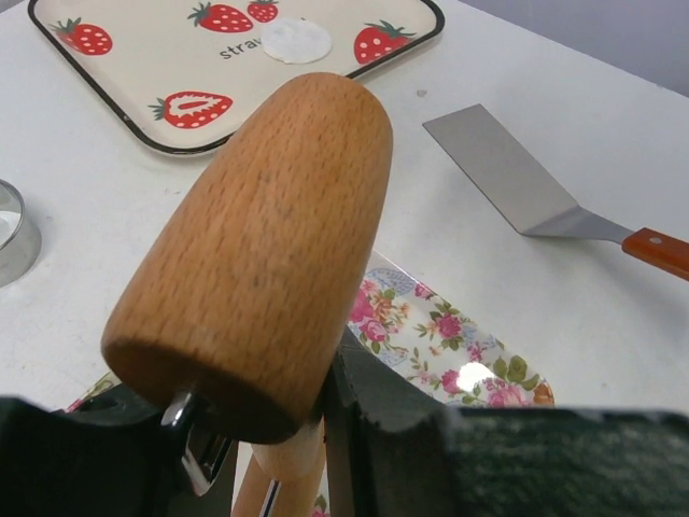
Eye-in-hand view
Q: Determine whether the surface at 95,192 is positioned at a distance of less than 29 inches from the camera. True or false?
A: True.
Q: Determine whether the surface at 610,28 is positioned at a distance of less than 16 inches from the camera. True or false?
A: False.
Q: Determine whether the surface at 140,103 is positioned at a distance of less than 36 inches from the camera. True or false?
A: True.
